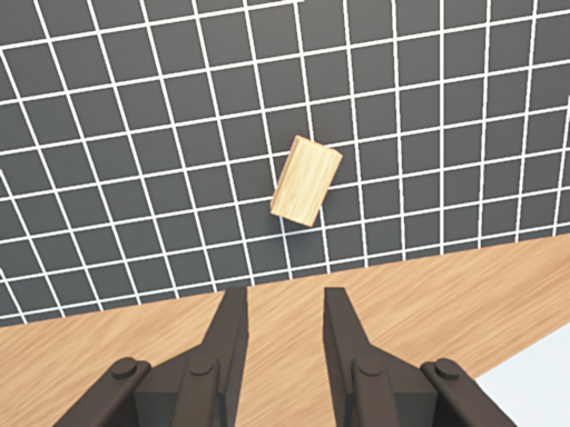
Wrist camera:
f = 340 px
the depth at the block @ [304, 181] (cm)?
24.1
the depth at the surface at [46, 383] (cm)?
31.8
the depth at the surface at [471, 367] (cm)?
34.3
